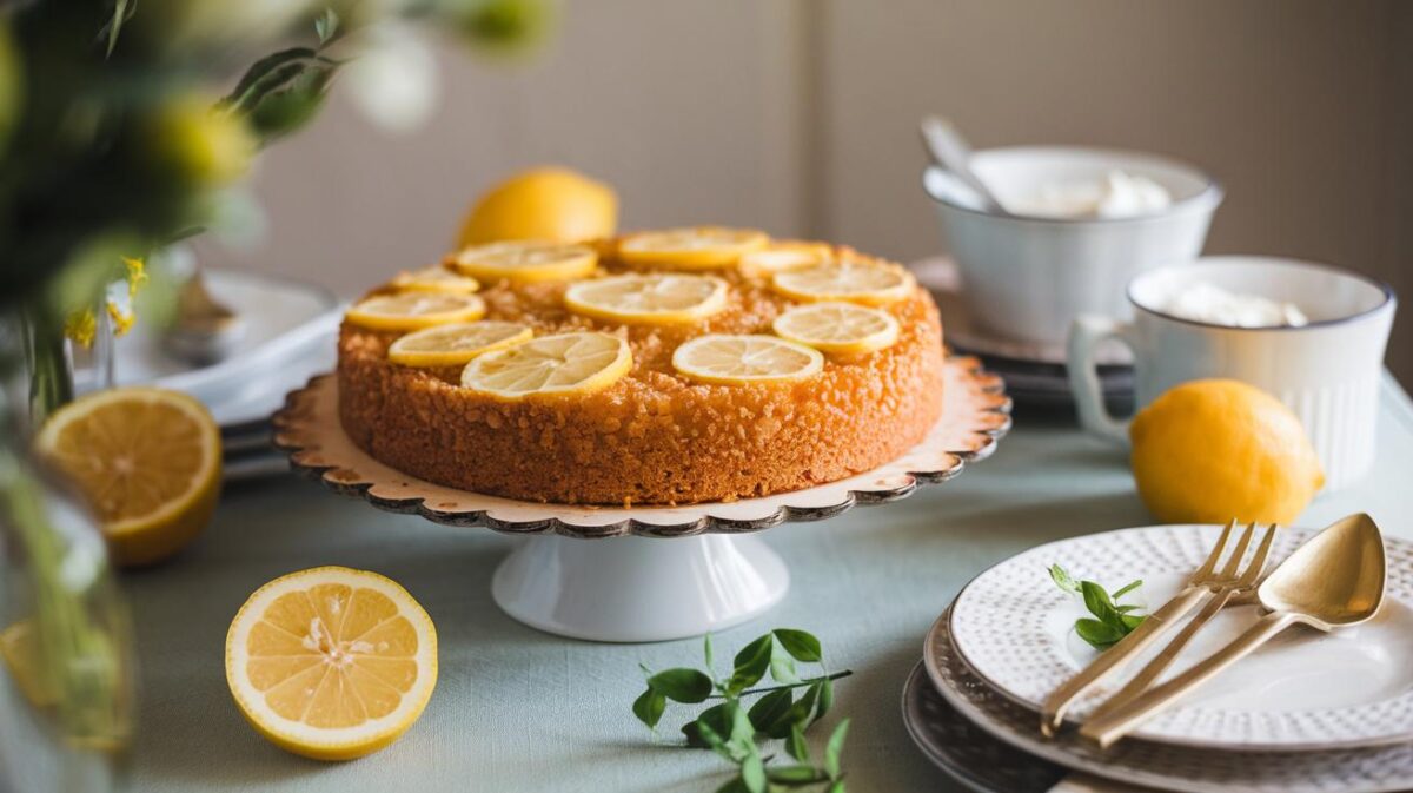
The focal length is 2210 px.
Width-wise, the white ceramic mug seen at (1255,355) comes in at 12.9 centimetres.
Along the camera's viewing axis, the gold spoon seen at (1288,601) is 74.4 centimetres out.
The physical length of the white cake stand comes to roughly 26.1 centimetres.
